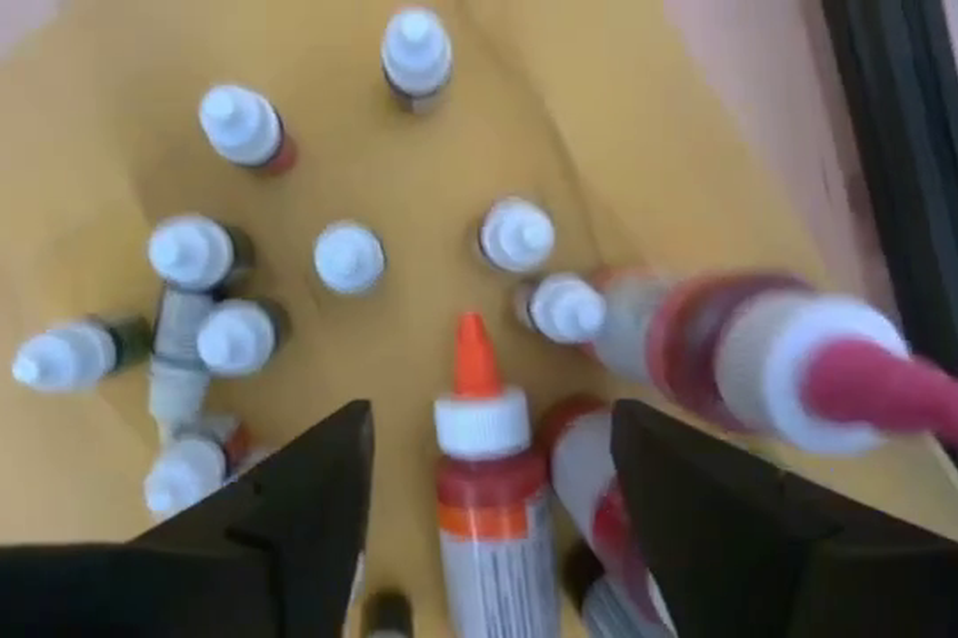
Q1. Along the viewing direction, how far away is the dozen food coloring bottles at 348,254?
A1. The camera is separated from the dozen food coloring bottles at 348,254 by 5.4 in.

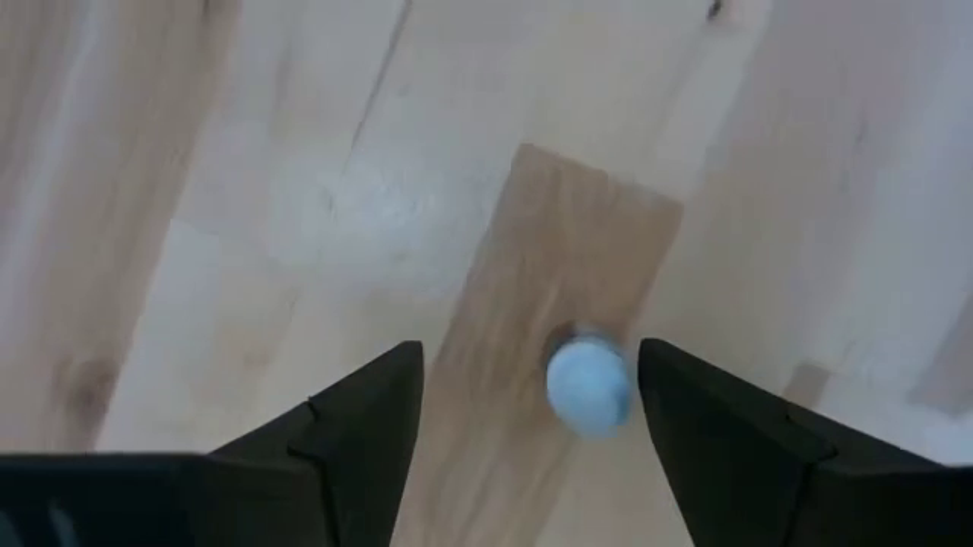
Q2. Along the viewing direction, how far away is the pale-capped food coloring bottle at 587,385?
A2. The camera is separated from the pale-capped food coloring bottle at 587,385 by 4.3 in.

